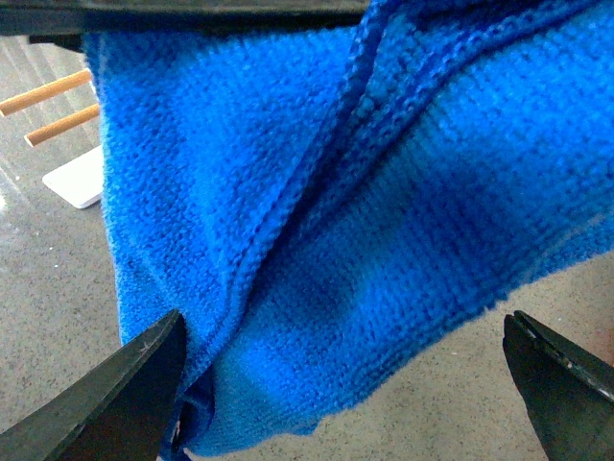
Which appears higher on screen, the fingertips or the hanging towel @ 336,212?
The hanging towel @ 336,212.
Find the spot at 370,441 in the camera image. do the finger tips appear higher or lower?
Higher.
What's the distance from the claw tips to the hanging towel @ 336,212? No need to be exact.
Approx. 39 mm.
